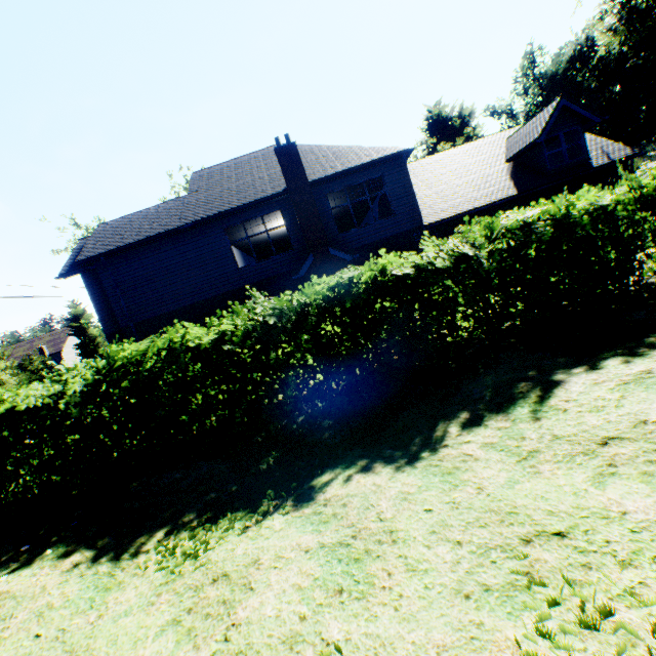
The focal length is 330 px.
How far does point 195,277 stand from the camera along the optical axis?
608 inches

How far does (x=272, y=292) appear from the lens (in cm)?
1562

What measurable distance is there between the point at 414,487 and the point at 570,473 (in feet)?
4.80

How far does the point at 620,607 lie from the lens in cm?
195

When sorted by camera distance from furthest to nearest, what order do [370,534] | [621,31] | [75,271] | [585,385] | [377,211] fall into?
[621,31] → [377,211] → [75,271] → [585,385] → [370,534]

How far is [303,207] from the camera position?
48.2ft

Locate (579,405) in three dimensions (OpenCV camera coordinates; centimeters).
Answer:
(289, 89, 377)

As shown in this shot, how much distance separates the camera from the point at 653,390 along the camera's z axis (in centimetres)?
348

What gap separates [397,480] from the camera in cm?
376

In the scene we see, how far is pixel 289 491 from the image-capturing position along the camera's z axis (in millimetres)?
4398

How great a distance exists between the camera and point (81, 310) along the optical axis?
5103cm

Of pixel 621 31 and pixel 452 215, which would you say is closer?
pixel 452 215

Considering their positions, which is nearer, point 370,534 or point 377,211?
point 370,534

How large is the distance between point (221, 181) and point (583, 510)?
19260mm

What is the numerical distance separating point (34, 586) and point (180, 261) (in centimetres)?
1351

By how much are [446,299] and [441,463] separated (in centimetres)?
320

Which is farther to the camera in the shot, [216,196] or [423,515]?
[216,196]

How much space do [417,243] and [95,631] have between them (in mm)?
15631

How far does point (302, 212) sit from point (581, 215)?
10783 mm

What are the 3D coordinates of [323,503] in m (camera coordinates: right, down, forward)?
(-0.05, 2.05, 3.83)

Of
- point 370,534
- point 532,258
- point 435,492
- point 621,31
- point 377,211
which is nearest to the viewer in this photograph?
point 370,534

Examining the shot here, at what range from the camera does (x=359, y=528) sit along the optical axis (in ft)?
10.6

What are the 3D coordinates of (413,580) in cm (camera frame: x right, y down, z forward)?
(66, 195, 253)
